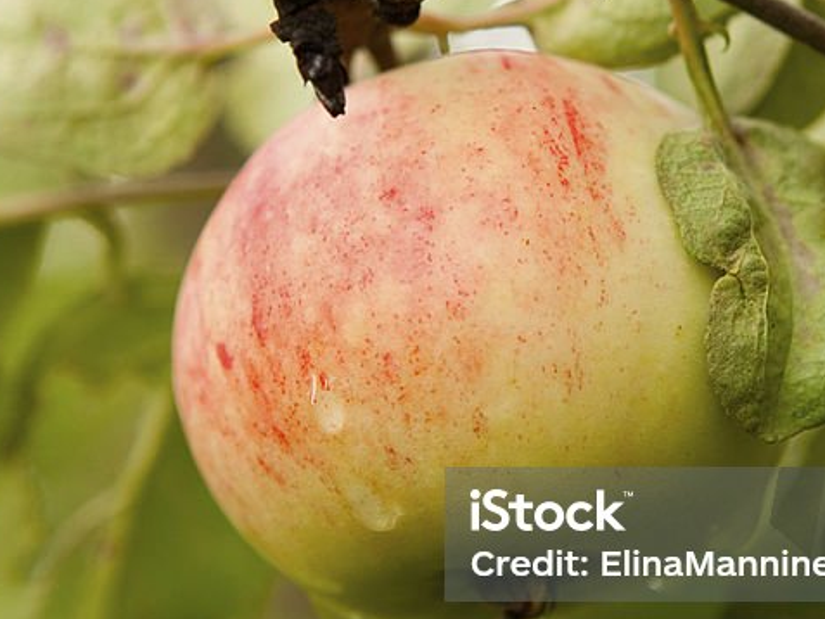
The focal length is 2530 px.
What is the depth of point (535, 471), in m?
0.283
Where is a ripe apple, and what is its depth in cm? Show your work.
Position in the image: (438, 317)
Edge pixels: (220, 498), (684, 109)
Size in pixels = sqrt((684 - 220)^2 + (498 - 109)^2) = 605 px
Physical size: about 6.8 cm
Distance from the camera = focal length * physical size / size in pixels = 2530 * 6.8 / 605 = 28.4 cm
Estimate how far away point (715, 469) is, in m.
0.296
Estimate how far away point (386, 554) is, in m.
0.290
